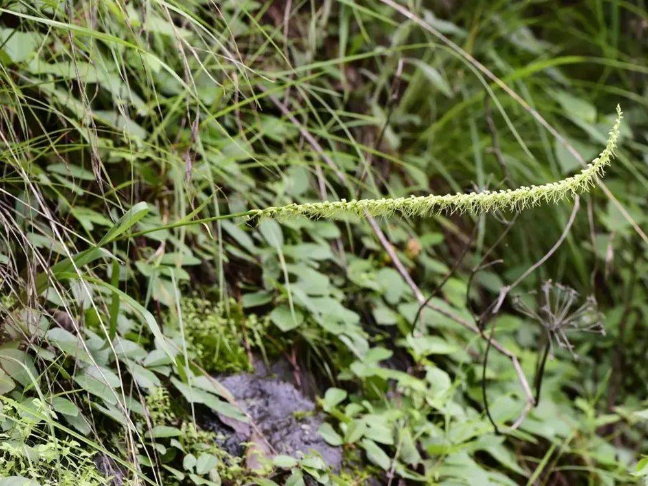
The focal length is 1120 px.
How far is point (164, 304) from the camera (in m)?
0.68
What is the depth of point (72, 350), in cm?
58.0
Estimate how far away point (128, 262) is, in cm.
67.0
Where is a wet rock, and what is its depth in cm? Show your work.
Location: (273, 418)
Endpoints: (219, 381), (341, 451)
Size in the image = √((341 - 219)² + (451 - 381)²) = 141 px
True size ≈ 8.5 cm
Depth = focal length · true size / size in the image = 1120 · 8.5 / 141 = 67.5 cm
